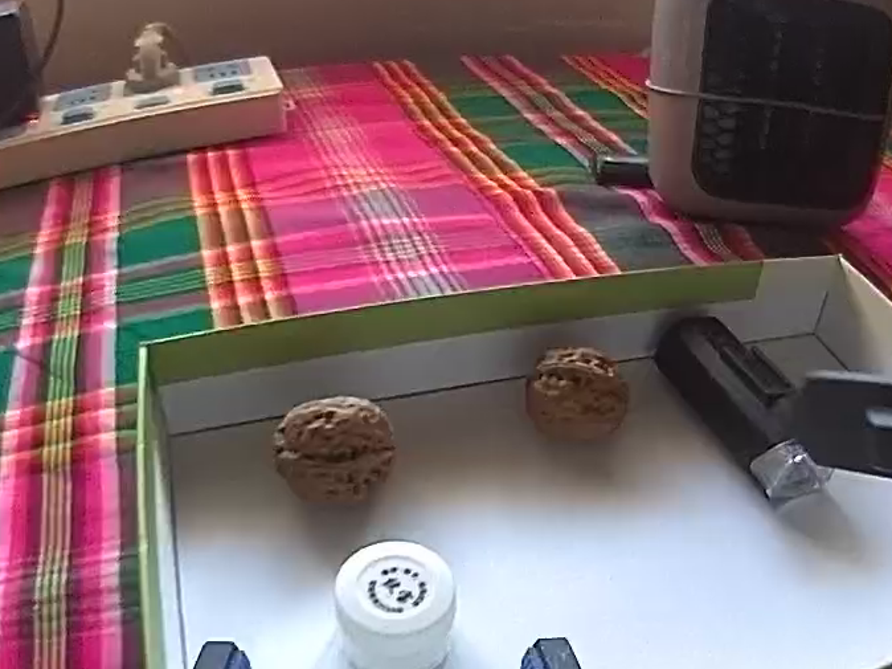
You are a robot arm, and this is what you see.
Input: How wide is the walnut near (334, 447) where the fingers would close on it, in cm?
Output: 3.1
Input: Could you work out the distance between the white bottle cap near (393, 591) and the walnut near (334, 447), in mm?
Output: 44
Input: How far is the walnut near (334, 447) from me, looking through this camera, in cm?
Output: 20.4
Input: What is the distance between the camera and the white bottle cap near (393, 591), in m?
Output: 0.177
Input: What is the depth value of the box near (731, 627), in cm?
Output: 18.9
